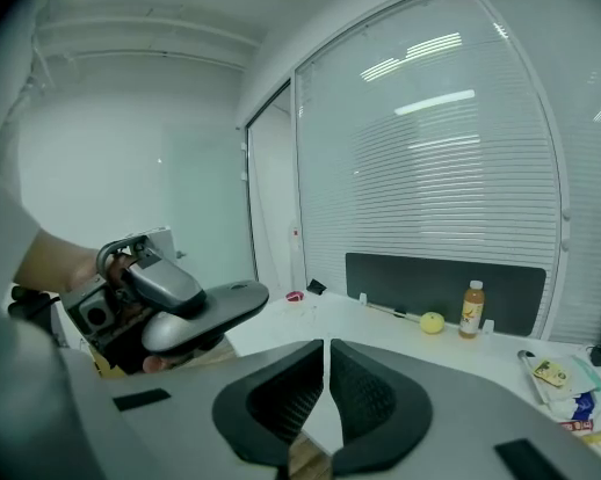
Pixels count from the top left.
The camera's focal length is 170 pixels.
From the camera's viewpoint, the closer of pixel (302, 266) and pixel (388, 247) is pixel (388, 247).
The distance from the camera to pixel (332, 103) exceeds that to pixel (431, 291) by 32 cm.
Pixel (250, 203) has a depth from the camera of 183 cm.
The distance separating pixel (332, 103) and pixel (227, 121) is roughly 142 cm.
The Euclidean distance from pixel (208, 225) to pixel (250, 203) measures 47 cm.
In this image, the depth of pixel (208, 225) is roughly 164 cm.
